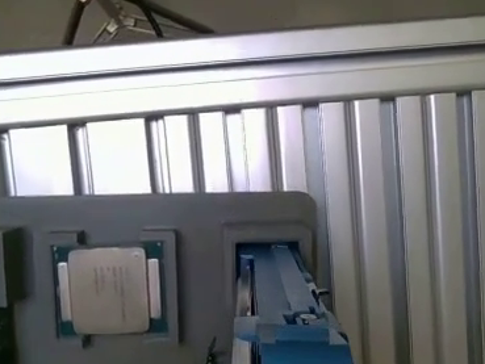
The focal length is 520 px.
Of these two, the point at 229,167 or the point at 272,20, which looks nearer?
the point at 229,167

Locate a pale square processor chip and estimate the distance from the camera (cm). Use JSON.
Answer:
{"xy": [106, 290], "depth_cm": 24.7}

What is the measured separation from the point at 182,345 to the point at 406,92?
174mm

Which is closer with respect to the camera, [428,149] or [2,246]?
[2,246]

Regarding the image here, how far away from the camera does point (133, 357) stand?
10.16 inches

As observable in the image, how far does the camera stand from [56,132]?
0.27m

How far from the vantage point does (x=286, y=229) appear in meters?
0.25

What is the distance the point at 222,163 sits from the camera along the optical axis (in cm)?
26.8

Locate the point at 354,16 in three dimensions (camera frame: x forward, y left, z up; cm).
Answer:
(108.0, -22.7, 33.5)

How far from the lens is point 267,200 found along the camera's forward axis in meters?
0.26

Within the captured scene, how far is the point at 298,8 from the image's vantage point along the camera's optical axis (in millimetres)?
1075

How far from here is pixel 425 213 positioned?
10.76 inches

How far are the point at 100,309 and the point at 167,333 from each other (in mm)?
35

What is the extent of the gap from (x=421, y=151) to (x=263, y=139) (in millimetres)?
83

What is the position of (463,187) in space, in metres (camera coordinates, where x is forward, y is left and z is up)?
(0.275, -0.116, -0.003)

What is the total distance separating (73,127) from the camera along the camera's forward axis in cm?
26.7

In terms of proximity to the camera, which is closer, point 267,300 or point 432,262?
point 267,300

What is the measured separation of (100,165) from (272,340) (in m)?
0.17
